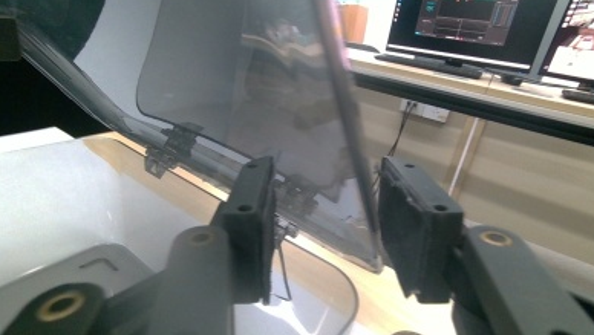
> Say whether pixel (385, 66) is located less than 200 centimeters from the camera that shot this.
(A) Yes
(B) No
A
> What's the range from the camera to pixel (9, 190)?
(A) 22.1 centimeters
(B) 13.2 centimeters
A
> Work out how far pixel (9, 190) is from pixel (531, 156).
(A) 131.2 centimeters
(B) 67.0 centimeters
A
> Tell me the distance between the camera and pixel (3, 276).
(A) 12.5 centimeters
(B) 24.0 centimeters
(C) 6.6 centimeters
B
> So how far away from us is pixel (417, 136) in this picture?
(A) 85.0 centimeters
(B) 125.6 centimeters
(C) 274.8 centimeters
(D) 185.8 centimeters
B
> Which is closer: pixel (227, 243), pixel (531, 156)?
(A) pixel (531, 156)
(B) pixel (227, 243)
B
> Is the separation between pixel (362, 101) and the camera under 86 centimeters?
(A) Yes
(B) No
B
